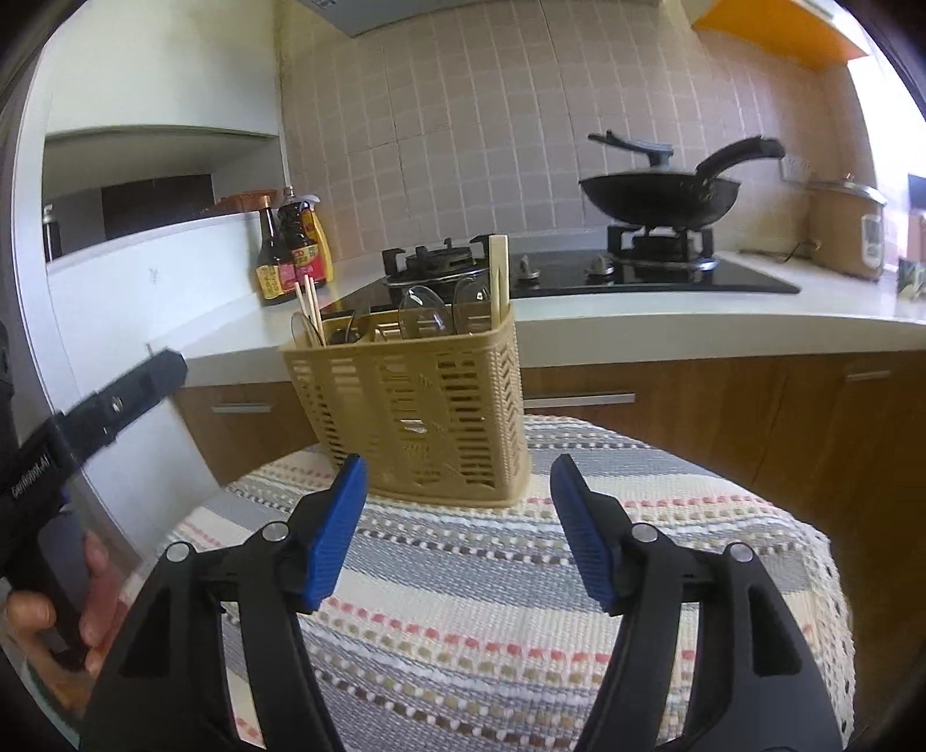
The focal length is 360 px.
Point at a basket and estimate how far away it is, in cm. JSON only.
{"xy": [432, 410], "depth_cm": 24.2}
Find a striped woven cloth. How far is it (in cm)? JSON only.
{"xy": [461, 633], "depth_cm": 17.8}
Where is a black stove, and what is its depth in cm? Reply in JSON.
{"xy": [641, 260], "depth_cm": 51.5}
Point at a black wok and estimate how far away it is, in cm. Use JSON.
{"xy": [657, 196], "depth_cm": 43.1}
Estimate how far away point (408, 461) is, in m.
0.275
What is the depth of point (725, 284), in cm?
36.4
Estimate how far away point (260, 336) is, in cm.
48.2
